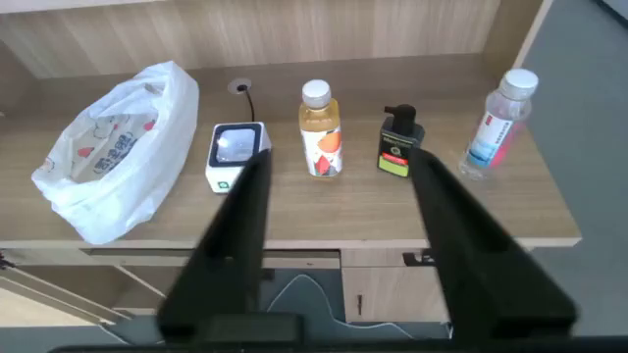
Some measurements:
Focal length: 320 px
point (79,241) z-depth (mm): 498
3D distance between point (83,251) and point (79,241) (mm): 105
depth at point (83,251) (mm): 581
